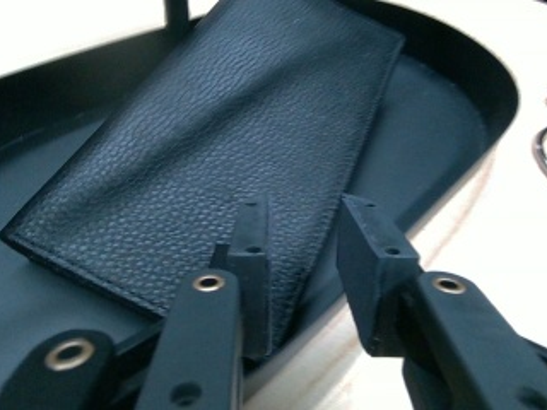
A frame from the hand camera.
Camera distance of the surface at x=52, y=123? About 17.1 centimetres.
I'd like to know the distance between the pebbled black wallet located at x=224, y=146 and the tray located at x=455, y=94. About 16.5 centimetres.
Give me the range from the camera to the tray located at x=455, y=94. The depth is 23.3 centimetres.
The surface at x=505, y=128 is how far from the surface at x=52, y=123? Best guess: 21.1 centimetres.
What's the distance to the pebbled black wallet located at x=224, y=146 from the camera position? Around 14.7 centimetres.
